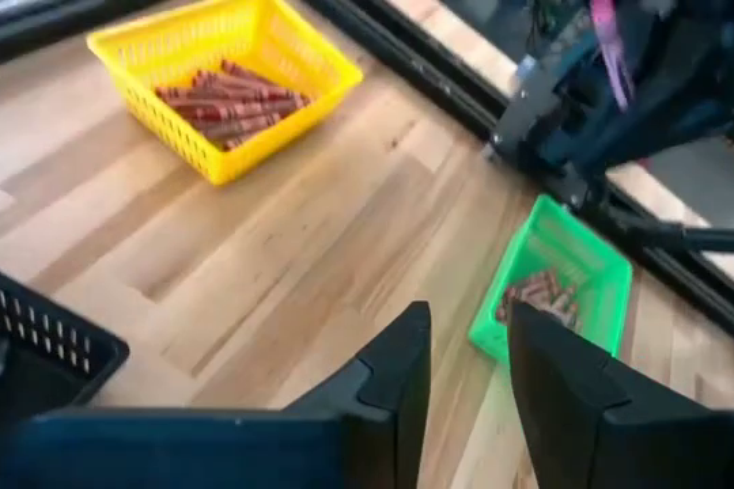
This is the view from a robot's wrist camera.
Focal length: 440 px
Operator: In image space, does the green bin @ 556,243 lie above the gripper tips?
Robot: Yes.
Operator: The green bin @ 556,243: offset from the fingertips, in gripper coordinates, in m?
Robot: right: 0.107, down: 0.085, forward: 0.305
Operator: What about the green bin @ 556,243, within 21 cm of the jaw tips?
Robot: No.
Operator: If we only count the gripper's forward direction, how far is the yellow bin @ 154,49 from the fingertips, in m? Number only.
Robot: 0.236
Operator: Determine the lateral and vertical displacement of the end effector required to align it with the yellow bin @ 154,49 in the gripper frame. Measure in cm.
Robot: left: 20.6, up: 8.2
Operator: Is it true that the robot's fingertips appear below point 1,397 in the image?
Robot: No.
